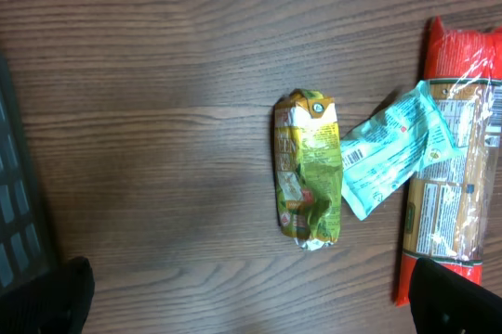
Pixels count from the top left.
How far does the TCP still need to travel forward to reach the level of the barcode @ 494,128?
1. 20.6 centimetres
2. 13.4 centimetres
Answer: 1
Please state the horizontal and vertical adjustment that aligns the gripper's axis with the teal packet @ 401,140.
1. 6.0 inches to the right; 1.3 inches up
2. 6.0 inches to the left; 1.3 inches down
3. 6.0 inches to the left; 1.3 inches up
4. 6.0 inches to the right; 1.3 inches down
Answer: 4
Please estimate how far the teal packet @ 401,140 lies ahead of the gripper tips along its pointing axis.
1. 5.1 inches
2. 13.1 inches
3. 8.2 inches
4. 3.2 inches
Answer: 3
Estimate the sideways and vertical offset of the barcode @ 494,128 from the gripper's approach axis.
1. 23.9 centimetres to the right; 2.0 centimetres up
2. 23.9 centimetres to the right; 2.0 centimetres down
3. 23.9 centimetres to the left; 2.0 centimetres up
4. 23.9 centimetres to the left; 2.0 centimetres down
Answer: 2
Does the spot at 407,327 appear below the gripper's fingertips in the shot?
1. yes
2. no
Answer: 1
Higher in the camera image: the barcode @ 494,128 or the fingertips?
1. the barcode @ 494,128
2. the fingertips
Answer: 1
